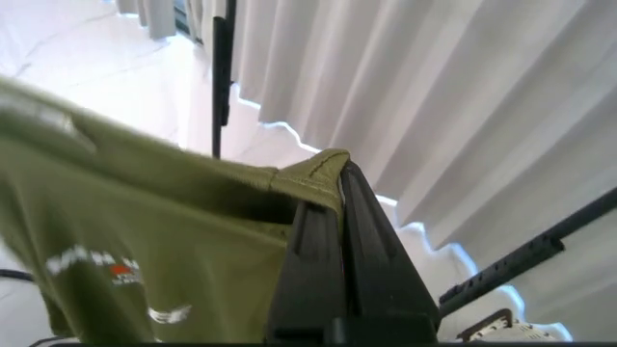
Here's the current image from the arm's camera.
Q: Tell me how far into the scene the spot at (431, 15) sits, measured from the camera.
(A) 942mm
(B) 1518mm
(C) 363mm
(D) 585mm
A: A
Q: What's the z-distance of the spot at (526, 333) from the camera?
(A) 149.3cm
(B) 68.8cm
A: B
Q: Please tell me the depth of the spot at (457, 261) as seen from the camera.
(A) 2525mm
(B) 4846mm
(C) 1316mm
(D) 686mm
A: C
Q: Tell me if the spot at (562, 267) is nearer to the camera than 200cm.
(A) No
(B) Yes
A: B
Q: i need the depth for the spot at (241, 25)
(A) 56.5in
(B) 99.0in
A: A
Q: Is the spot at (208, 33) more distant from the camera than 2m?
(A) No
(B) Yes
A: A
